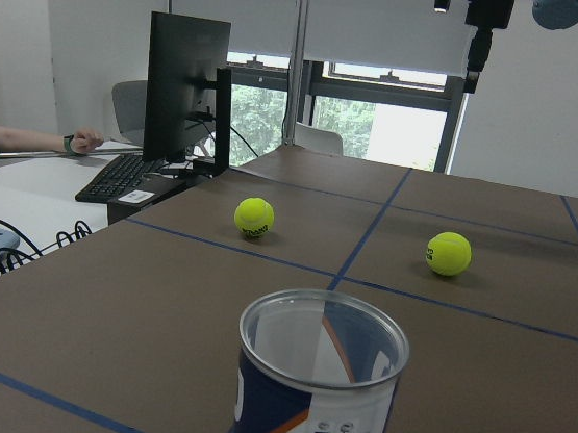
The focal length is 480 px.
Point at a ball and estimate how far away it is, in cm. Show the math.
Pixel: (449, 249)
Edges: (448, 232), (448, 275)
Size in the image = 275 - 232 = 43 px
Physical size ≈ 6.8 cm
Distance from the camera = focal length × physical size / size in the image = 480 × 6.8 / 43 = 75.9 cm
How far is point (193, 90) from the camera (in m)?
1.231
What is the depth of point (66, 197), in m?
1.215
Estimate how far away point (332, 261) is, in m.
0.783
